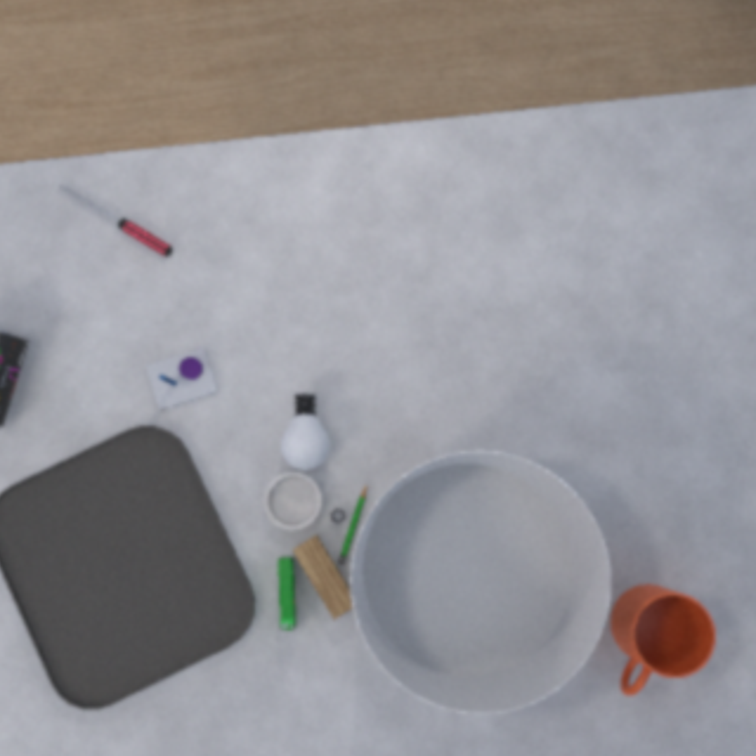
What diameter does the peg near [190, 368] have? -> 1.1 inches
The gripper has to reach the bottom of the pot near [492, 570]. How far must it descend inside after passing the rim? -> 6.0 inches
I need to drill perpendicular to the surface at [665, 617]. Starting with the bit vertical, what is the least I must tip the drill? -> 0°
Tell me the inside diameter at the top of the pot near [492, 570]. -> 9.7 inches
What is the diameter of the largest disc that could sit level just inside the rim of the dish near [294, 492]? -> 2.2 inches
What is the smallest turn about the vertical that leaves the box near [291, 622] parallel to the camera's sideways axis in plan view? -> 87°
